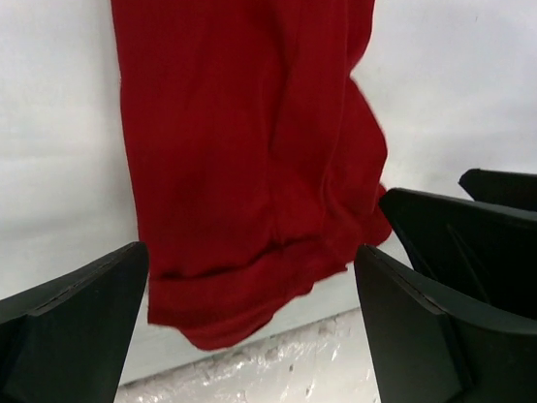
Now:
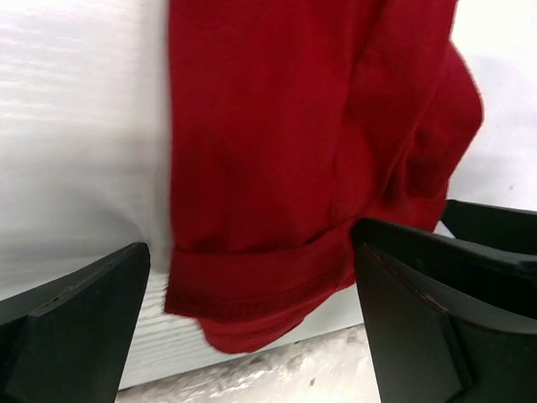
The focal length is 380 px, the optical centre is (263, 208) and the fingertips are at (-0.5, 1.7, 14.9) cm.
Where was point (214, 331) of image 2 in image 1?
[194, 335]
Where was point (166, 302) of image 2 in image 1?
[150, 316]
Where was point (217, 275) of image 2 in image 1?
[186, 294]
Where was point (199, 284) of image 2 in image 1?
[173, 302]
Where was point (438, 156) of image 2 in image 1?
[357, 184]
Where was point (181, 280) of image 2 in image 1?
[159, 300]
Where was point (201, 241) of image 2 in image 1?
[169, 272]
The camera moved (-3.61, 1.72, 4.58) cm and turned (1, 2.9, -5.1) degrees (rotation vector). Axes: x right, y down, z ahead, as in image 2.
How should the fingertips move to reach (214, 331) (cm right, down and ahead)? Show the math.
In image 1: (194, 335)
Lens distortion: small
Without the rotation = (194, 335) rotated by (-1, -2.9, 5.1) degrees = (162, 336)
Shift in x = 162 - 214 = -52 px
Pixels from centre = 162 - 263 = -101 px
Depth = (focal length * move right - pixels from centre * move ahead) / shift = (380 * (-3.61) - (-101) * 4.58) / (-52) = (-1371.8 - (-462.58)) / (-52) = -909.22 / (-52) = 17.5 cm
Right of the camera = (x - centre x) * depth / focal length = (214 - 263) * 17.5 / 380 = -2.3 cm
Down from the camera = (y - centre y) * depth / focal length = (331 - 208) * 17.5 / 380 = 5.7 cm
From the fingertips = (right, down, depth) - fingertips = (-2.3, 5.7, 17.5) - (-0.5, 1.7, 14.9) = (-1.8, 4.0, 2.6) cm
Between the fingers? no
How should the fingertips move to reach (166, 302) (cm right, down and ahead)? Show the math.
In image 1: (150, 316)
Lens distortion: small
Without the rotation = (150, 316) rotated by (-1, -2.9, 5.1) degrees = (118, 314)
Shift in x = 118 - 166 = -48 px
Pixels from centre = 118 - 263 = -145 px
Depth = (focal length * move right - pixels from centre * move ahead) / shift = (380 * (-3.61) - (-145) * 4.58) / (-48) = (-1371.8 - (-664.1)) / (-48) = -707.7 / (-48) = 14.7 cm
Right of the camera = (x - centre x) * depth / focal length = (166 - 263) * 14.7 / 380 = -3.8 cm
Down from the camera = (y - centre y) * depth / focal length = (302 - 208) * 14.7 / 380 = 3.6 cm
From the fingertips = (right, down, depth) - fingertips = (-3.8, 3.6, 14.7) - (-0.5, 1.7, 14.9) = (-3.3, 1.9, -0.2) cm
Between the fingers? maybe
